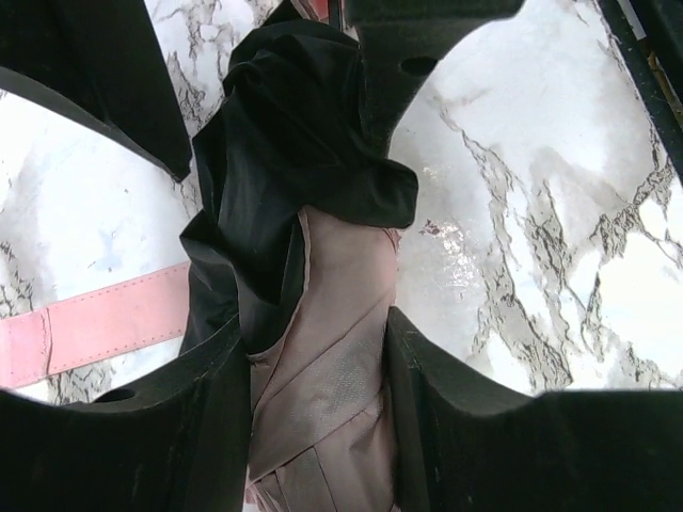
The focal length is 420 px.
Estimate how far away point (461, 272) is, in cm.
17.1
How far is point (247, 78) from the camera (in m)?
0.123
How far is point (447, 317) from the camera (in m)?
0.167
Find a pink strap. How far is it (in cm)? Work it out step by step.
Position in the image: (136, 314)
Edges: (84, 295), (104, 358)
Span in pixels = sqrt((104 - 84)^2 + (358 - 295)^2) = 66 px
True span ≈ 2.9 cm
Depth = focal length * true span / span in pixels = 420 * 2.9 / 66 = 18.5 cm
